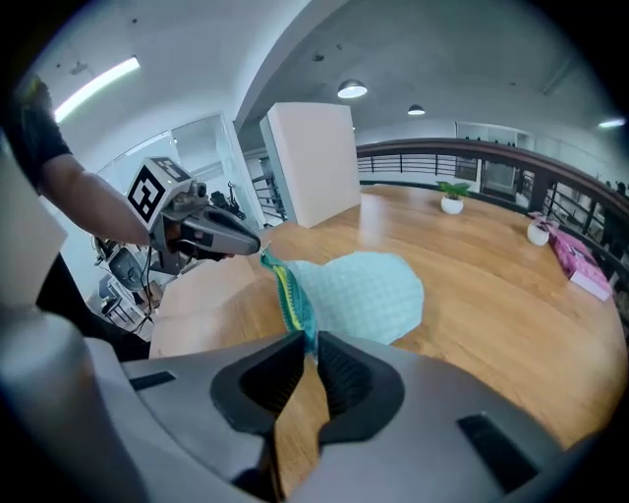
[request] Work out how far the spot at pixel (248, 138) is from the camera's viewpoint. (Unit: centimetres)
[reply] 367.7
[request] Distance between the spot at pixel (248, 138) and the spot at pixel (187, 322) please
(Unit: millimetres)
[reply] 5555
